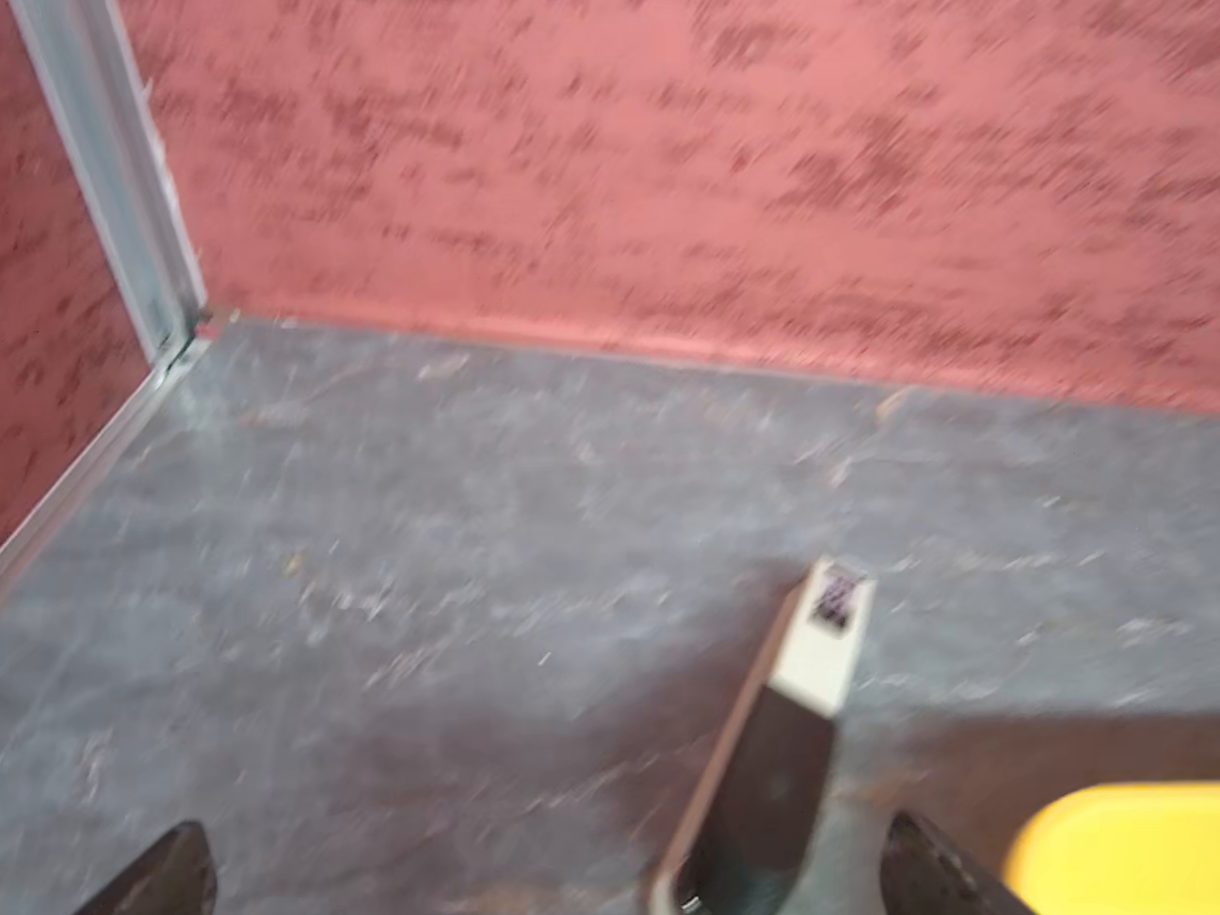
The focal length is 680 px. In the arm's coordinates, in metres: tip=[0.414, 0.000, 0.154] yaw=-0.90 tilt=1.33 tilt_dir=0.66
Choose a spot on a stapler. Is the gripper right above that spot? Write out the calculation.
Stapler: at (757, 810)
Going straight down, the gripper lands: below the picture
Gap right in the picture ~ 0.061 m
Gap up in the picture ~ 0.043 m
Picture right, in the arm's axes = (cos(yaw), sin(yaw)) = (cos(-0.90), sin(-0.90)) = (0.622, -0.783)
Picture up, in the arm's axes = (-sin(yaw), cos(yaw)) = (0.783, 0.622)
Move = gap right * picture right + gap up * picture up = 0.061 * (0.622, -0.783) + 0.043 * (0.783, 0.622) = (0.072, -0.021) m
New position = tip + move = (0.414, 0.000) + (0.072, -0.021) = (0.486, -0.021) m
Length of the move = sqrt(0.072**2 + (-0.021)**2) = 0.075 m
Lined up (within 0.02 m)? 0.075 >= 0.02, so no
